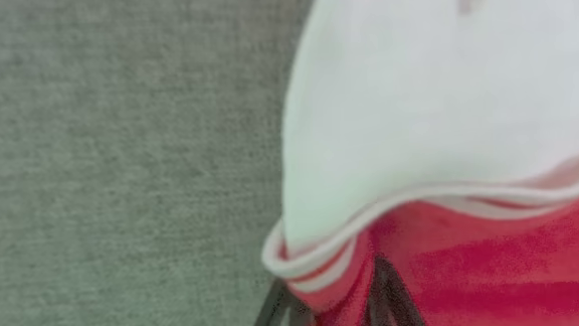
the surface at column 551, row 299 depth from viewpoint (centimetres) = 11.4
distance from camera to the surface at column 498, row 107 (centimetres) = 9.0
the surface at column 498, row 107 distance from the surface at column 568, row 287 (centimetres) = 5.6
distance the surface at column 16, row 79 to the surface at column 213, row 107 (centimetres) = 3.7
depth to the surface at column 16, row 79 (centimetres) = 10.2
